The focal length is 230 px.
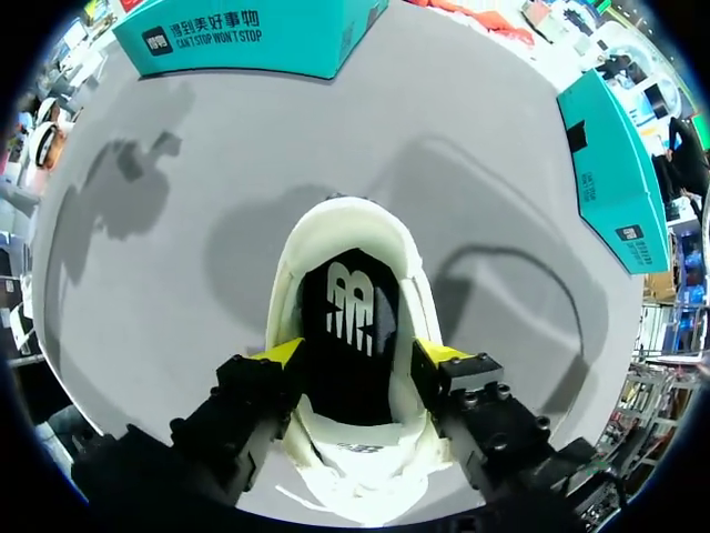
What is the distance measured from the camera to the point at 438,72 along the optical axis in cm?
23.2

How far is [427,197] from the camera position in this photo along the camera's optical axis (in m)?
0.206

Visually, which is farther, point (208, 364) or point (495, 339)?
point (495, 339)

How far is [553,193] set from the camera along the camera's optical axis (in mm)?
238

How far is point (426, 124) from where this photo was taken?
0.709 feet

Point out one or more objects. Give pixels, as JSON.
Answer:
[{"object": "shoe", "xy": [353, 222]}, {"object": "black insole", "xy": [353, 317]}, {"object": "tongue", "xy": [357, 450]}]

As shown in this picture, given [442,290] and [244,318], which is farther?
[442,290]

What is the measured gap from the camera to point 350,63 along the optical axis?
21.4cm

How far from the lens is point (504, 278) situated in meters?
0.210

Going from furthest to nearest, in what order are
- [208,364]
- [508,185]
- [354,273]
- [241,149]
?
1. [508,185]
2. [241,149]
3. [208,364]
4. [354,273]

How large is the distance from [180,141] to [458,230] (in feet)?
1.007

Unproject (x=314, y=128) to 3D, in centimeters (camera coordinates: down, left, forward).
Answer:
(-12.2, 4.4, 19.9)

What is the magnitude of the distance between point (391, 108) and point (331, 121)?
0.067m

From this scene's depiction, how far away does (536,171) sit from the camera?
236mm

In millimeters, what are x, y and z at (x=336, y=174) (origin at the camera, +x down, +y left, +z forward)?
(-71, 21, 197)

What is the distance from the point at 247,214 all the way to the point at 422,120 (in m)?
0.198

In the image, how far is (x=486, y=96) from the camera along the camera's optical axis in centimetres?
24.0

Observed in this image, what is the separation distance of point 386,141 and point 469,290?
0.162 meters
